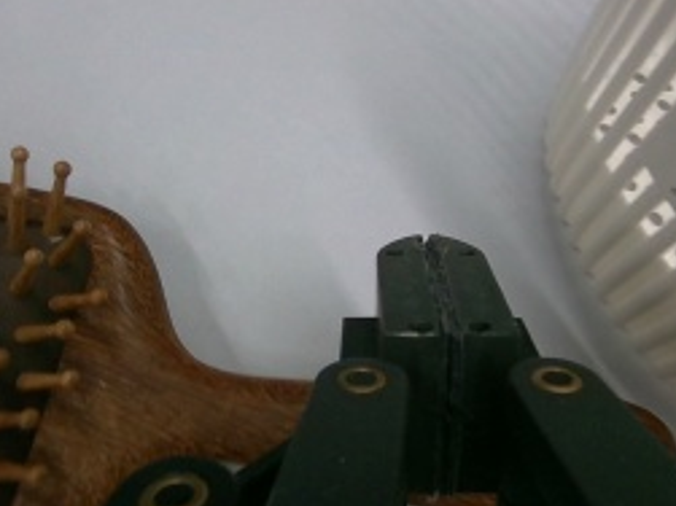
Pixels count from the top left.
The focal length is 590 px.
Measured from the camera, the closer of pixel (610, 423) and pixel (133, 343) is pixel (610, 423).
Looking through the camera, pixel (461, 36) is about 179 millimetres away.
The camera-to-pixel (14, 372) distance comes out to 112 millimetres.
